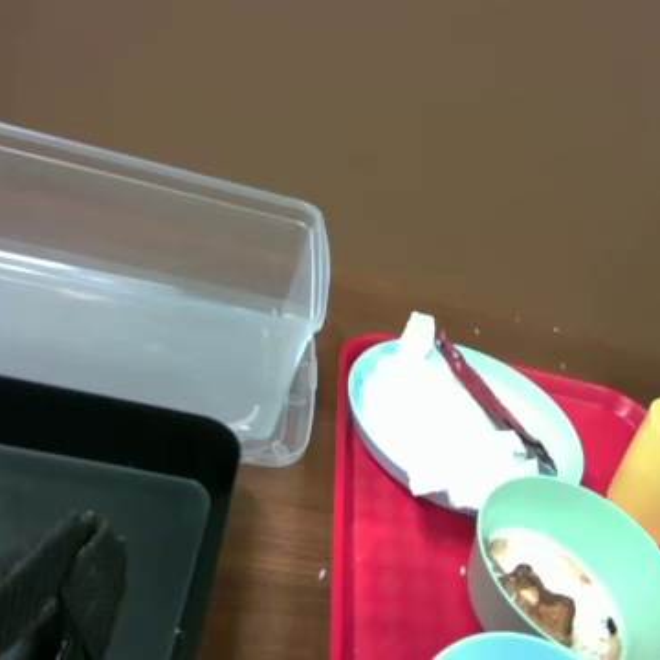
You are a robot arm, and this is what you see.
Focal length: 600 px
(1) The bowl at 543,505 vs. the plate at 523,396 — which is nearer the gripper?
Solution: the bowl
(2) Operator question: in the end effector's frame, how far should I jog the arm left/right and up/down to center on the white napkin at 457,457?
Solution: 3.3 cm right and 18.0 cm down
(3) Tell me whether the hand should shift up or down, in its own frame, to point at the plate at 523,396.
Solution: down
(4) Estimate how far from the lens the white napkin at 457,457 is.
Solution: 40.1 cm
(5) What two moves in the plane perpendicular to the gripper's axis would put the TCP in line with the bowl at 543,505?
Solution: 8.3 cm right and 18.4 cm down
